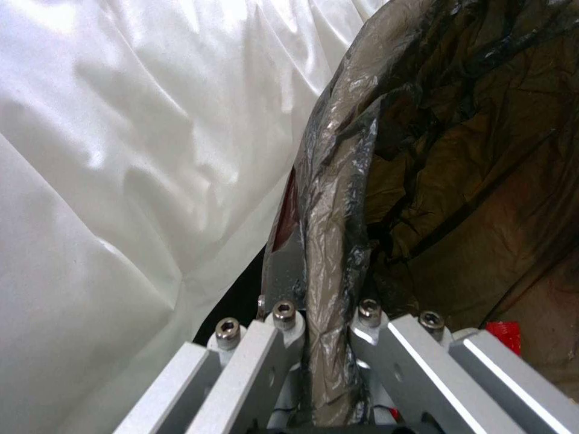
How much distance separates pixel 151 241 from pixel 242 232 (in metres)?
0.108

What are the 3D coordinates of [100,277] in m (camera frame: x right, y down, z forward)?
(-0.094, 0.021, 0.147)

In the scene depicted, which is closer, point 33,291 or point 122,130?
point 33,291

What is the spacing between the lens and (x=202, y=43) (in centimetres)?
23.8

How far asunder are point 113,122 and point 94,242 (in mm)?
62

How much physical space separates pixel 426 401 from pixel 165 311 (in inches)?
7.30

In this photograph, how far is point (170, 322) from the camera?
0.224 meters

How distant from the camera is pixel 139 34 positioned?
20.5 centimetres

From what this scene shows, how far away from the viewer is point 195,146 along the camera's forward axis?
0.782ft

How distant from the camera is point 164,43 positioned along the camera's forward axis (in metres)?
0.217

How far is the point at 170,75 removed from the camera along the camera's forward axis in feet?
0.721

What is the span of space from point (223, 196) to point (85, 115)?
0.384ft

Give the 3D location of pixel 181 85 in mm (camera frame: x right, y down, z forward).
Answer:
(-82, -78, 226)

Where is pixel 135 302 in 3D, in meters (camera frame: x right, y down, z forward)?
(-0.091, 0.036, 0.175)

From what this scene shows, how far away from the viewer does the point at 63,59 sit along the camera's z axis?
16.1cm

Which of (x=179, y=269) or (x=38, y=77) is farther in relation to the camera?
(x=179, y=269)

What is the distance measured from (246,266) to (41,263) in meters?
0.207

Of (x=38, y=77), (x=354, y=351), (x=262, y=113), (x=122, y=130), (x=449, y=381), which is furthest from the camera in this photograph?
(x=262, y=113)

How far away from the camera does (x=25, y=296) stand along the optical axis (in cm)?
11.4

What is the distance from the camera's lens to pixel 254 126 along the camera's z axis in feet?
0.927

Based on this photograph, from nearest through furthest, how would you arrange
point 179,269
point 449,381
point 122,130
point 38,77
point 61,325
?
point 449,381 → point 61,325 → point 38,77 → point 122,130 → point 179,269

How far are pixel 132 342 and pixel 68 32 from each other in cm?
14.1

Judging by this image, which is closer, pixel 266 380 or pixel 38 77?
pixel 266 380
